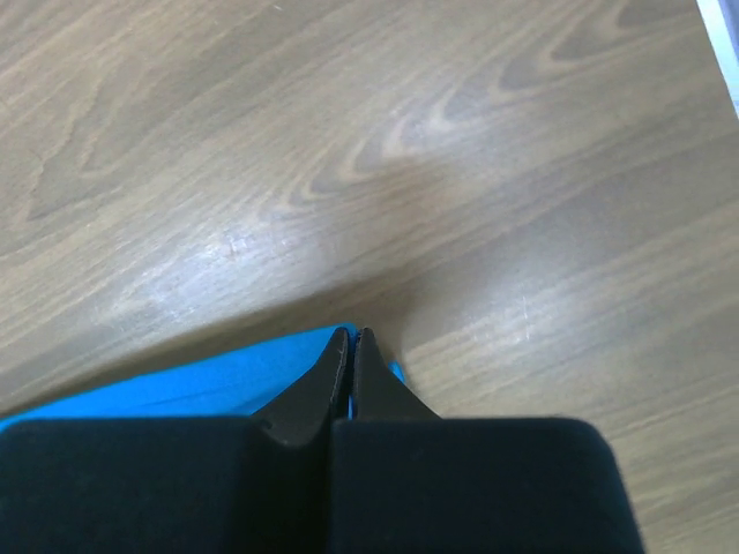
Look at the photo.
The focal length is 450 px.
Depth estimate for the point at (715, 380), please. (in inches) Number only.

8.2

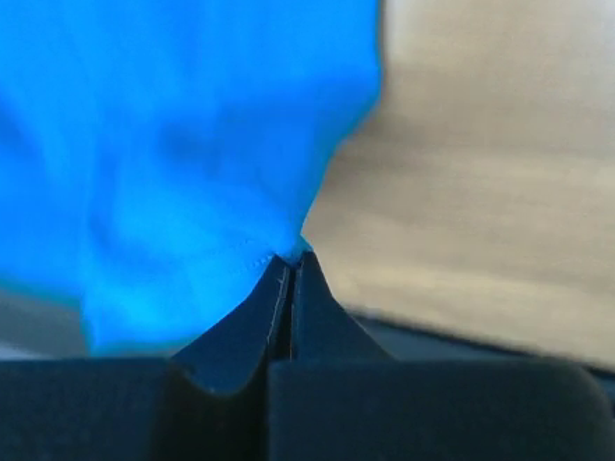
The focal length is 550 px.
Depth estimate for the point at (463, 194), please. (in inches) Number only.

6.9

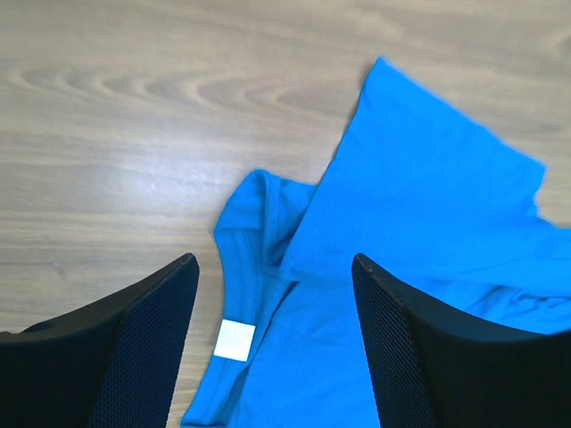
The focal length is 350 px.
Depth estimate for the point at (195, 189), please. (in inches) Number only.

9.8

